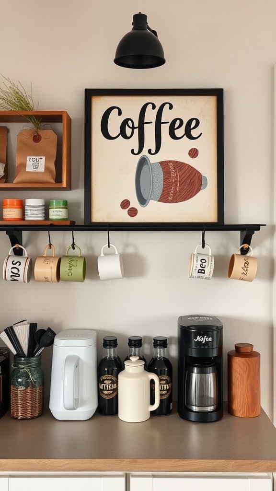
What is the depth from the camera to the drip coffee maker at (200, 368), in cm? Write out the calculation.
Edges: (200, 315), (200, 422)
Actual size across the view ≈ 37.6 cm
Size in the image = 422 − 315 = 107 px
Focal length ≈ 440 px
Depth = focal length × actual size / size in the image = 440 × 37.6 / 107 = 154.6 cm
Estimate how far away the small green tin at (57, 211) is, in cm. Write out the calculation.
Edges: (58, 199), (58, 220)
Actual size across the view ≈ 7.9 cm
Size in the image = 220 − 199 = 21 px
Depth = focal length × actual size / size in the image = 440 × 7.9 / 21 = 165.5 cm
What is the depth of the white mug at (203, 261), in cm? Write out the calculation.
Edges: (201, 243), (201, 279)
Actual size across the view ≈ 13.1 cm
Size in the image = 279 − 243 = 36 px
Depth = focal length × actual size / size in the image = 440 × 13.1 / 36 = 160.1 cm
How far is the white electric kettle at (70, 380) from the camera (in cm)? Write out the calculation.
Edges: (73, 329), (72, 421)
Actual size across the view ≈ 32.6 cm
Size in the image = √((73 − 72)² + (421 − 329)²) = 92 px
Depth = focal length × actual size / size in the image = 440 × 32.6 / 92 = 155.9 cm
